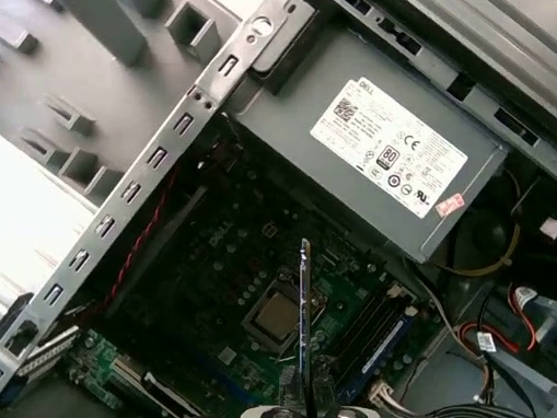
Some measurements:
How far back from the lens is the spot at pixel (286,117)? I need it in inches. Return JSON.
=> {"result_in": 9.3}
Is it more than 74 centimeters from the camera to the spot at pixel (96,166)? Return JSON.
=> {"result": false}
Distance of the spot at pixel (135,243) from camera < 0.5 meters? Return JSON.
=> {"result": true}
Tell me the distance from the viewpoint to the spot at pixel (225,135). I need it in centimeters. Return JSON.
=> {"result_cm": 31.6}
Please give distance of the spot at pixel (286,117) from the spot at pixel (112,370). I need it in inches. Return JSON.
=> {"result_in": 11.0}
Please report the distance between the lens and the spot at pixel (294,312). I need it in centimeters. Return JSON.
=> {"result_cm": 37.1}
